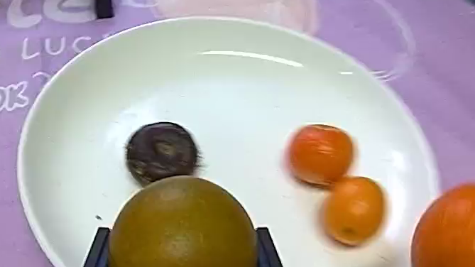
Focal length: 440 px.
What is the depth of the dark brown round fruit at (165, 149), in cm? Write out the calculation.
Real span: about 4.1 cm
Edge pixels: (126, 159), (194, 143)
Span in the image = sqrt((194 - 126)^2 + (159 - 143)^2) = 70 px
Distance = focal length * real span / span in the image = 440 * 4.1 / 70 = 25.8 cm
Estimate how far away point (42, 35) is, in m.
0.36
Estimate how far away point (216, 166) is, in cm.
27.5
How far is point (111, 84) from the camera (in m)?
0.30
